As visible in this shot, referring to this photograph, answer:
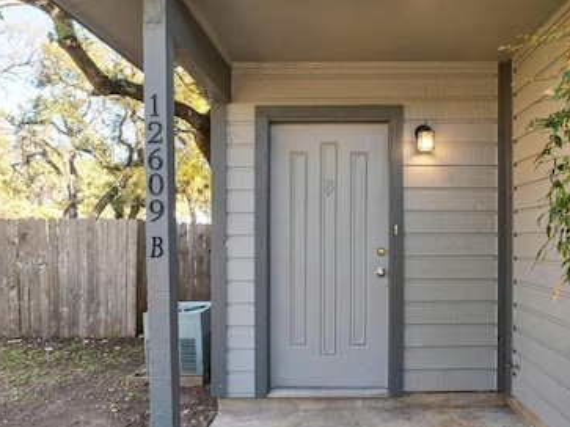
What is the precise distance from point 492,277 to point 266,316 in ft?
5.33

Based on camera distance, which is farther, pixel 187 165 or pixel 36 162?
pixel 36 162

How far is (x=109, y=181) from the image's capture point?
552 inches

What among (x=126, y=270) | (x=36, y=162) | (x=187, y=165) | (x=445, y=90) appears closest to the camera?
(x=445, y=90)

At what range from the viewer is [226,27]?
2774 mm

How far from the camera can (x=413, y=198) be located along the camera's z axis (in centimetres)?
312

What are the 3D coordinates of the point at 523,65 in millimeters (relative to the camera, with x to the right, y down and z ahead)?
(1550, -955, 2845)

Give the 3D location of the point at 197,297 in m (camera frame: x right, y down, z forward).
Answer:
(-1.13, 1.14, 6.16)

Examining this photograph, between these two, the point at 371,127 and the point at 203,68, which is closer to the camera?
the point at 203,68

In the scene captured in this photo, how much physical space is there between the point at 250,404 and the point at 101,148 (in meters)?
10.9

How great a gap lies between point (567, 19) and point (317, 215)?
1.87m

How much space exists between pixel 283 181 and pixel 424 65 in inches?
50.1

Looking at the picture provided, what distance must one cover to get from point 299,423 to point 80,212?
15442 mm

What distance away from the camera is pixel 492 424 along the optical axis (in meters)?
2.60

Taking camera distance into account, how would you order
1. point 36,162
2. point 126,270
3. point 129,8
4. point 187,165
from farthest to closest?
point 36,162 > point 187,165 > point 126,270 > point 129,8

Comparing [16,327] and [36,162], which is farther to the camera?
[36,162]

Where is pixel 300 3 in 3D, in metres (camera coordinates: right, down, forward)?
(0.10, -1.06, 2.45)

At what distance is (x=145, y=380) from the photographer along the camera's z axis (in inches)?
160

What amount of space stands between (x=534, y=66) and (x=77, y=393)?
4.21 m

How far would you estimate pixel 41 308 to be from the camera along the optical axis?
5.89m

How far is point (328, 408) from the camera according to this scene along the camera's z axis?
9.81 feet

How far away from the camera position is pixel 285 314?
3240 mm

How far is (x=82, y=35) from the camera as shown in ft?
25.0
